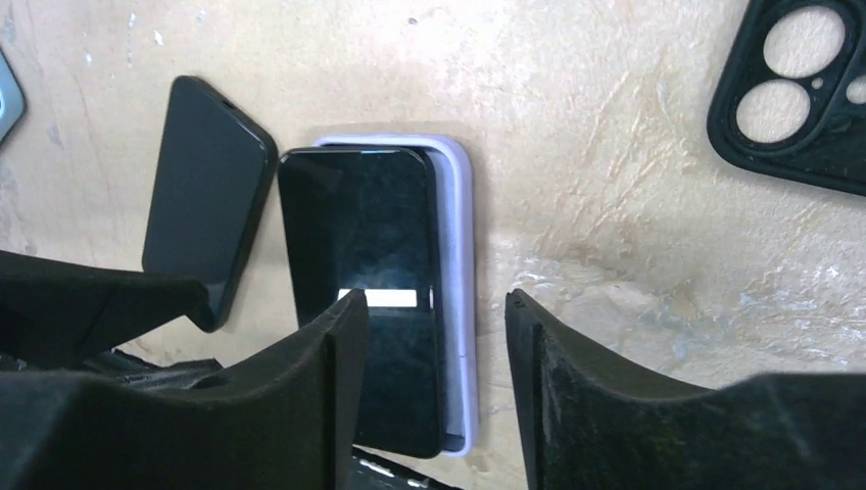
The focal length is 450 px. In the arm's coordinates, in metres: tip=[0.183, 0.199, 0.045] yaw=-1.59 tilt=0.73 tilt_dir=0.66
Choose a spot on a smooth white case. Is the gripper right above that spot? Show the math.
Smooth white case: at (443, 150)
Going straight down, the gripper lands at: (479, 264)
Gap right in the image ≈ -0.013 m
Gap up in the image ≈ 0.045 m
Image right, in the arm's axes = (cos(yaw), sin(yaw)) = (cos(-1.59), sin(-1.59)) = (-0.019, -1.000)
Image up, in the arm's axes = (-sin(yaw), cos(yaw)) = (1.000, -0.019)
Move = gap right × image right + gap up × image up = -0.013 × (-0.019, -1.000) + 0.045 × (1.000, -0.019) = (0.045, 0.012) m
Goal = tip + move = (0.183, 0.199) + (0.045, 0.012) = (0.228, 0.211) m
Distance to move = √(0.045² + 0.012²) = 0.047 m
Lined up (within 0.02 m)? 0.047 ≥ 0.02, so no
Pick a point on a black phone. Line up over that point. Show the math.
Black phone: at (218, 150)
Going straight down, the gripper lands at: (479, 264)
Gap right in the image ≈ -0.143 m
Gap up in the image ≈ 0.037 m
Image right, in the arm's axes = (cos(yaw), sin(yaw)) = (cos(-1.59), sin(-1.59)) = (-0.019, -1.000)
Image up, in the arm's axes = (-sin(yaw), cos(yaw)) = (1.000, -0.019)
Move = gap right × image right + gap up × image up = -0.143 × (-0.019, -1.000) + 0.037 × (1.000, -0.019) = (0.040, 0.142) m
Goal = tip + move = (0.183, 0.199) + (0.040, 0.142) = (0.223, 0.341) m
Distance to move = √(0.040² + 0.142²) = 0.148 m
Lined up already (within 0.02 m)? 0.148 ≥ 0.02, so no
